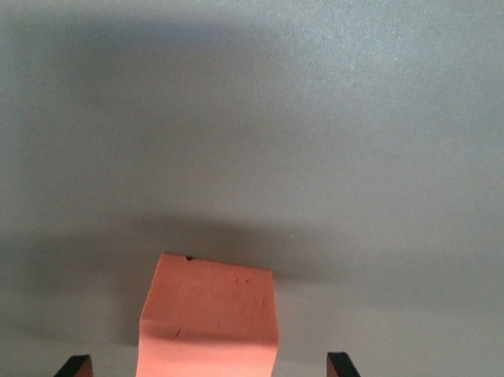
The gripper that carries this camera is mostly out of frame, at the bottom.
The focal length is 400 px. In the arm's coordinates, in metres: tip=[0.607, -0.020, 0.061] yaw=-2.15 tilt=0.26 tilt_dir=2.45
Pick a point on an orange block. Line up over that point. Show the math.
Orange block: pixel (206, 350)
Spot straight below the gripper: (213, 341)
Error right in the picture ≈ -0.003 m
Error up in the picture ≈ -0.003 m
Picture right, in the arm's axes = (cos(yaw), sin(yaw)) = (cos(-2.15), sin(-2.15)) = (-0.547, -0.837)
Picture up, in the arm's axes = (-sin(yaw), cos(yaw)) = (0.837, -0.547)
Move = error right * picture right + error up * picture up = -0.003 * (-0.547, -0.837) + (-0.003) * (0.837, -0.547) = (-0.001, 0.004) m
Goal = tip + move = (0.607, -0.020) + (-0.001, 0.004) = (0.606, -0.016) m
Distance to move = sqrt((-0.001)^2 + 0.004^2) = 0.004 m
Already lined up (within 0.02 m)? 0.004 < 0.02, so yes
